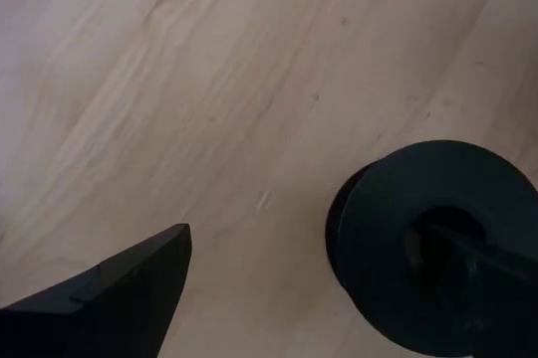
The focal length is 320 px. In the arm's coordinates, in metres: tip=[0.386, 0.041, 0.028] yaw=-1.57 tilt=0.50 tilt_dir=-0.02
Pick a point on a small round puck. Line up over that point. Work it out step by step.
Small round puck: pixel (386, 224)
Spot straight below the gripper: (302, 236)
Gap right in the image ≈ 0.025 m
Gap up in the image ≈ 0.004 m
Image right, in the arm's axes = (cos(yaw), sin(yaw)) = (cos(-1.57), sin(-1.57)) = (0.001, -1.000)
Image up, in the arm's axes = (-sin(yaw), cos(yaw)) = (1.000, 0.001)
Move = gap right * image right + gap up * image up = 0.025 * (0.001, -1.000) + 0.004 * (1.000, 0.001) = (0.004, -0.025) m
Target = tip + move = (0.386, 0.041) + (0.004, -0.025) = (0.390, 0.016) m
Length of the move = sqrt(0.004^2 + (-0.025)^2) = 0.025 m
Lined up before the move (within 0.02 m)? 0.025 >= 0.02, so no
